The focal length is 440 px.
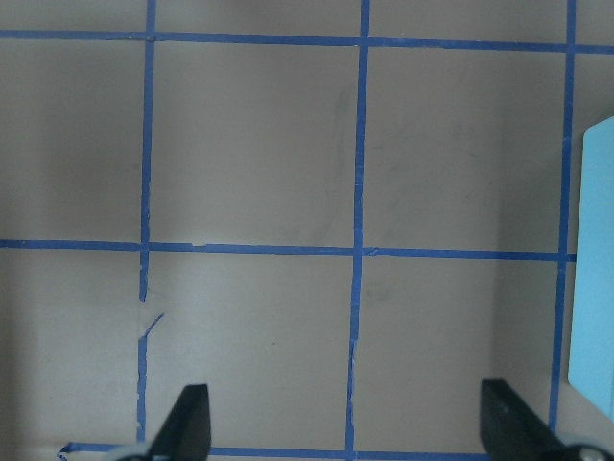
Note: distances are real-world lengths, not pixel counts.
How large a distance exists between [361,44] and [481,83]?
144mm

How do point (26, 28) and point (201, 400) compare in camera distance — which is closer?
point (201, 400)

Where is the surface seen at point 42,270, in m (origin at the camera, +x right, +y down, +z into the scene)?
(-0.313, 0.050, 0.512)

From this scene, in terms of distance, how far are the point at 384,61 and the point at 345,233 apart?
0.659 ft

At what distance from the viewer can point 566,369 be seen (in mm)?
521

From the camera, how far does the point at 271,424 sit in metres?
0.521

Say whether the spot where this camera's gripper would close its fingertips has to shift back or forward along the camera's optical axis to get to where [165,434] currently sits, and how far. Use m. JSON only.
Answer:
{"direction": "back", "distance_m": 0.046}

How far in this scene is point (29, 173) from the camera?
508 mm

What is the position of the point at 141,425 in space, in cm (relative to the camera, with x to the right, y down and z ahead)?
(-20.1, 23.3, 52.0)

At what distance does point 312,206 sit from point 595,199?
311 millimetres

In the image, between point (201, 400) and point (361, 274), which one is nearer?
point (201, 400)

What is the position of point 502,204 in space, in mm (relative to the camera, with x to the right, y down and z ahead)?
(219, -27, 513)

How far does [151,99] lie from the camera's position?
0.506 metres

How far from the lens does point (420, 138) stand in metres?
0.510

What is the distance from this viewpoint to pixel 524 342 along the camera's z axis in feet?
1.705

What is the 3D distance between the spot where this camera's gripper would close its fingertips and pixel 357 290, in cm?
35.9

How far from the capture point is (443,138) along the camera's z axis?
510 mm

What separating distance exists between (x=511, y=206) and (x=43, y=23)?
0.576 metres

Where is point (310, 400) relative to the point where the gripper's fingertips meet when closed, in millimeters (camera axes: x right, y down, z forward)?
(-14, 142, 361)

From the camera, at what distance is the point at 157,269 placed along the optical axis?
51.3 cm

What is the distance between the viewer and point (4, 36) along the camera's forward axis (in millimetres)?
502

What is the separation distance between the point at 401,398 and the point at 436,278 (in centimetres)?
14.7

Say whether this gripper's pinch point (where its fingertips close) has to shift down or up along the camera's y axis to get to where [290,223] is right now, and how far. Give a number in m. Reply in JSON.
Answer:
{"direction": "up", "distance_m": 0.065}

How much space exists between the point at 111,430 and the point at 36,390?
10.0 cm
